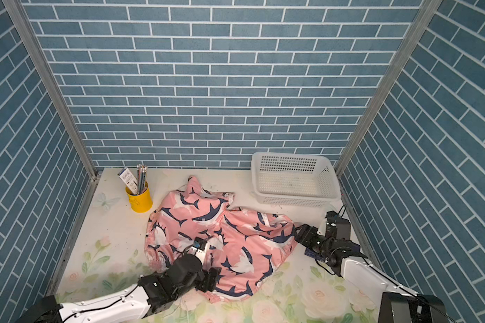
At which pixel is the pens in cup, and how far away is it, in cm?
(141, 170), 99.8 cm
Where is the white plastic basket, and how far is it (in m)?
(285, 179), 1.214 m
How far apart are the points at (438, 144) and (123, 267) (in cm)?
106.2
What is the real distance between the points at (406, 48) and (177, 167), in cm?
95.6
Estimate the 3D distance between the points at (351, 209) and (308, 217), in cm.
26.1
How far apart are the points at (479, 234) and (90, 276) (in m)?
1.130
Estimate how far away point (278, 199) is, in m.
1.045
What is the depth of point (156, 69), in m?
0.893
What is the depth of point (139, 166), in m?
1.002
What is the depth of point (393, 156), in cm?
90.5
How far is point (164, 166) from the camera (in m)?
1.244
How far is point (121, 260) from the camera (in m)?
0.936
